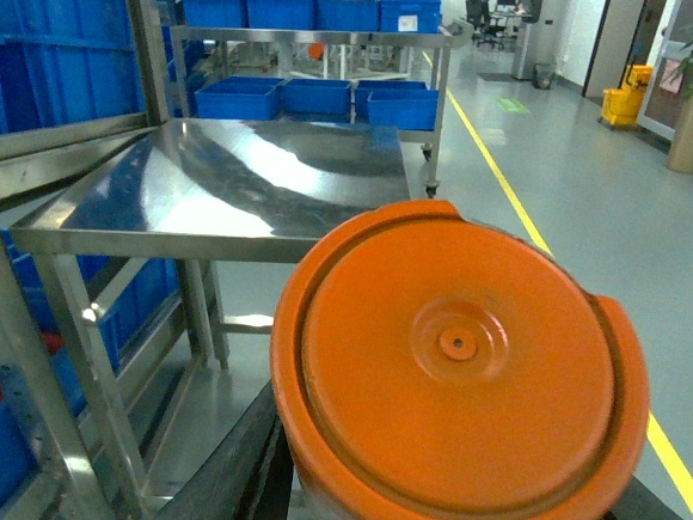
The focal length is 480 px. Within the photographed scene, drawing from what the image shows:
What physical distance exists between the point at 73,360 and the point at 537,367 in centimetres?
81.2

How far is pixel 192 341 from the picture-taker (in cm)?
144.1

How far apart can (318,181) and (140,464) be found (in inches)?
25.24

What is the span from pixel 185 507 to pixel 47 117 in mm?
980

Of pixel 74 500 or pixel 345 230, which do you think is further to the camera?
pixel 74 500

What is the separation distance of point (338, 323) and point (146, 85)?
3.828ft

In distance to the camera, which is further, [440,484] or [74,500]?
[74,500]

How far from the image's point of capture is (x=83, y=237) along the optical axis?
0.625 metres

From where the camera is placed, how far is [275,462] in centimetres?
7.1

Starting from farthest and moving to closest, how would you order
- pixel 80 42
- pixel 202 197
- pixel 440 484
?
1. pixel 80 42
2. pixel 202 197
3. pixel 440 484

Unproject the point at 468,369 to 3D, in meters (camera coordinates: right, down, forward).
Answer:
(0.017, 0.015, 0.065)

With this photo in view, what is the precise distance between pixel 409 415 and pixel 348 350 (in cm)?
1.2

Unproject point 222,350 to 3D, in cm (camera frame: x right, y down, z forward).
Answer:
(-37.9, 28.0, 146.5)

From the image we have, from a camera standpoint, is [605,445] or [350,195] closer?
[605,445]

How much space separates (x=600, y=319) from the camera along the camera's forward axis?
6.6 centimetres

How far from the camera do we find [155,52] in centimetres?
103.9

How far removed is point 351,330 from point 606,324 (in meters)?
0.035

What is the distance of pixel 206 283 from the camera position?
1.333 meters

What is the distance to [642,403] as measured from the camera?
6.2 cm

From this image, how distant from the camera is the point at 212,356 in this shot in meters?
1.559

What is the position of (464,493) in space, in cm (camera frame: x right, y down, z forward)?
(1.5, 2.9, 5.9)

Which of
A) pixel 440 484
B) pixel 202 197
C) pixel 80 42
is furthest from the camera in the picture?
pixel 80 42

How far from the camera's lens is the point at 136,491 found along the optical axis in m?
0.912
